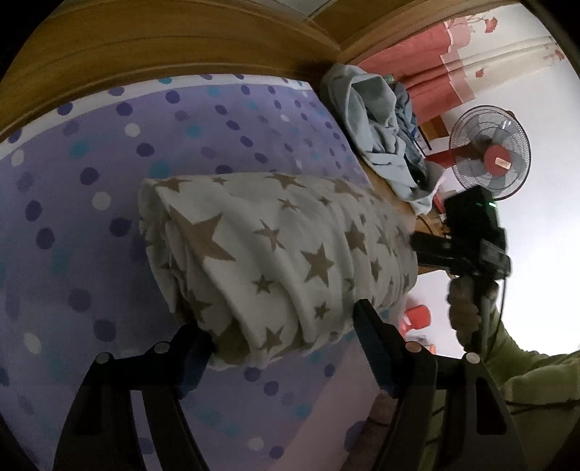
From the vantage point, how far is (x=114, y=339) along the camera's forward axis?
0.249 feet

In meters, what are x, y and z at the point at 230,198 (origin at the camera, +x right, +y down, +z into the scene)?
(-0.024, -0.019, 0.090)

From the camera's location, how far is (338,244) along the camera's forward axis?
0.111 meters

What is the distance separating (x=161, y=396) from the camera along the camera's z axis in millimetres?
48

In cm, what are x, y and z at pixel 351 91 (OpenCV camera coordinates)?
(10.2, -25.0, 29.1)

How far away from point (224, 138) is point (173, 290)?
0.123m

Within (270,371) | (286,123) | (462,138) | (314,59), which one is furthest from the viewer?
(462,138)

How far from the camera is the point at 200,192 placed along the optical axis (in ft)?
0.282

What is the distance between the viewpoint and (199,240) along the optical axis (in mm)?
76

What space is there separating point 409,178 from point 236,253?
0.472 m

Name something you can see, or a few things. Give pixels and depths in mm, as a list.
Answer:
- folded garment (275, 261): 85 mm

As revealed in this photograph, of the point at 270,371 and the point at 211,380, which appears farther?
the point at 270,371

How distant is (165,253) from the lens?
0.307ft

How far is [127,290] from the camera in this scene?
8.8cm

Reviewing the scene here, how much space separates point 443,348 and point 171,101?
241.6cm

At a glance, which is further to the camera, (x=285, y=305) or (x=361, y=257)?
(x=361, y=257)

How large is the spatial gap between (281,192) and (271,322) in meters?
0.062

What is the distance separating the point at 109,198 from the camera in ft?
0.295
